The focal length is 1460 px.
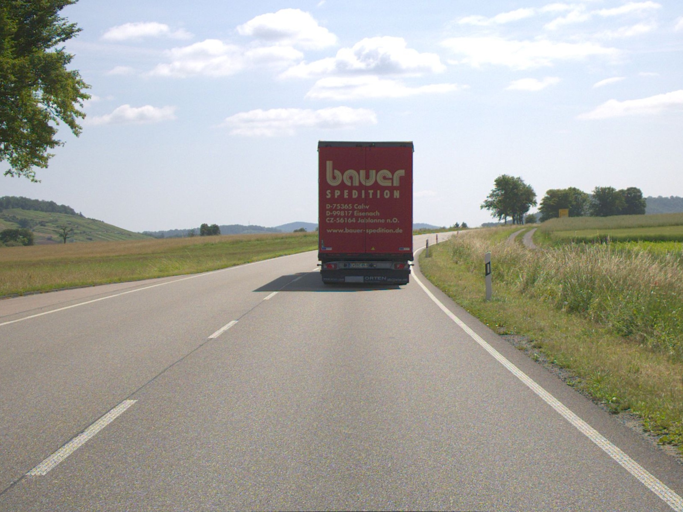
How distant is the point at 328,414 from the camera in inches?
483

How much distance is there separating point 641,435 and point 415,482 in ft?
9.14

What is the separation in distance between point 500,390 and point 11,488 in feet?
21.7

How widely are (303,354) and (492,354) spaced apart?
2373 mm

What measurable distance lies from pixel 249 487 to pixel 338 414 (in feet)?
11.6

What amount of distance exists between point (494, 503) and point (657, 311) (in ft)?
43.2

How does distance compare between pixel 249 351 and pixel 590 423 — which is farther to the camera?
pixel 249 351

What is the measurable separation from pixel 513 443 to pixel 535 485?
173 cm

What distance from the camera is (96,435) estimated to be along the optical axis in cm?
1100

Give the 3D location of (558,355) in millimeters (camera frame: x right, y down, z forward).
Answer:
(2740, 1243, 18425)

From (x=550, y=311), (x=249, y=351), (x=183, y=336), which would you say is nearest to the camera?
(x=249, y=351)

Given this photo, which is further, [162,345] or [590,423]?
[162,345]

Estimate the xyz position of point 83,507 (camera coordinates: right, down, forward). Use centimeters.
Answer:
(-144, 139, 816)

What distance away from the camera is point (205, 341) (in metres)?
20.3

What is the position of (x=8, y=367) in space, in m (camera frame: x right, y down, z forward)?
(-3.80, 1.26, 16.73)

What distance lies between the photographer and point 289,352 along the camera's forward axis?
730 inches

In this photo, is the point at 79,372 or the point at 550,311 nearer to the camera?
the point at 79,372

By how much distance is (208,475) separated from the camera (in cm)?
918

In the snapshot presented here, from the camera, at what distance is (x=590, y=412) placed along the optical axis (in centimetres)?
1252

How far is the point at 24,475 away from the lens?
918 centimetres

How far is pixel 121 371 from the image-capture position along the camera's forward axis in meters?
15.9

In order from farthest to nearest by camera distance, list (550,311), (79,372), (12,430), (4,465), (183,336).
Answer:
(550,311), (183,336), (79,372), (12,430), (4,465)

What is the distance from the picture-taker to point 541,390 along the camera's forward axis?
14207 mm
